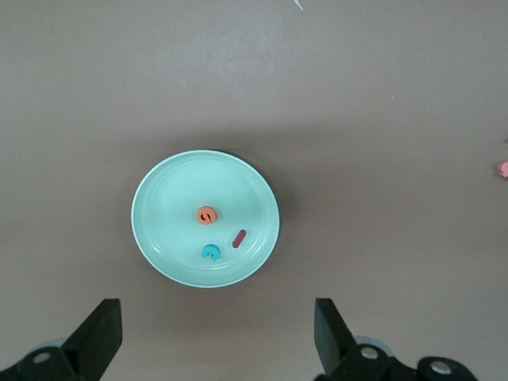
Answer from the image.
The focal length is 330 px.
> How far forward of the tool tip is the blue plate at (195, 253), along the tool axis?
30.2 centimeters.
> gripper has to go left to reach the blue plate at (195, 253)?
Yes.
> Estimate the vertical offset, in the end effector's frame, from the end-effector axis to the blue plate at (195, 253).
Down 6.8 centimeters.
